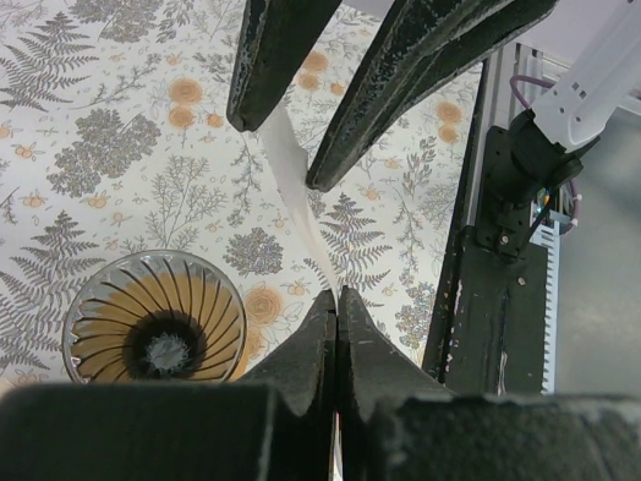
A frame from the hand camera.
Point x=236, y=411 and the black base rail at pixel x=480, y=273 sit about 56 centimetres from each other.
The scene depth at the black base rail at pixel x=480, y=273 is 56 centimetres.
Seen from the camera, point x=431, y=359 lies at a depth of 51 centimetres.
In the depth comparison of point x=114, y=222 and point x=114, y=59, the closer one is point x=114, y=222.
Seen from the camera, point x=236, y=411 lies at a depth of 3 centimetres.
The depth of point x=548, y=290 is 57 centimetres.
From the viewpoint of this photo, point x=176, y=378 is 36 centimetres away.
